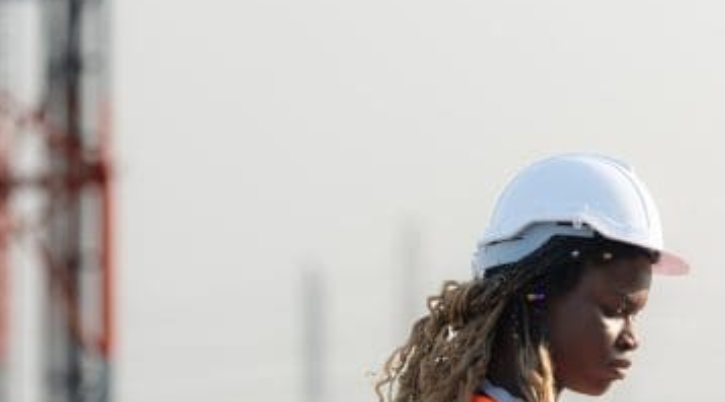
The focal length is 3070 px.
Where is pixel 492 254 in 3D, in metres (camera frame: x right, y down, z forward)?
(0.17, 0.07, 4.04)

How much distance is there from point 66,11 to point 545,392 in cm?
1111

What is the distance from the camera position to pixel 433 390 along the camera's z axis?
4040 millimetres

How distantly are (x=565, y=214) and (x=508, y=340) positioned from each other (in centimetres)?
19

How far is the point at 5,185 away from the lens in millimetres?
14119

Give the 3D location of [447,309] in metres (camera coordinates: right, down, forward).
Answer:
(0.11, 0.14, 4.09)

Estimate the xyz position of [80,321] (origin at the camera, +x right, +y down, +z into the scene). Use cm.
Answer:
(-135, 58, 1474)

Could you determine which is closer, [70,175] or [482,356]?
[482,356]

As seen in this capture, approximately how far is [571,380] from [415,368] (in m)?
0.24

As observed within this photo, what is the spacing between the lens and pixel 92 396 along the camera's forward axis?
14.8 meters

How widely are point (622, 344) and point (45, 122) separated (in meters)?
10.6

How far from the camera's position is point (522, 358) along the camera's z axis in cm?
397

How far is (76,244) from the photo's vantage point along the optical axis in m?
14.6

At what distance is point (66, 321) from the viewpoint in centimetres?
1507

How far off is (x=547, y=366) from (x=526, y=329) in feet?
0.21

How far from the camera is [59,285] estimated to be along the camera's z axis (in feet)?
48.3

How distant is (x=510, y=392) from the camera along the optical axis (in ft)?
13.1

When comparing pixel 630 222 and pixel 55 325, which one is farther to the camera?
pixel 55 325

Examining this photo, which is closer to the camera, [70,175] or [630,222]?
[630,222]

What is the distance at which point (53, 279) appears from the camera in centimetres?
1467

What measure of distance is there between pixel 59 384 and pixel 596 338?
11.4 meters
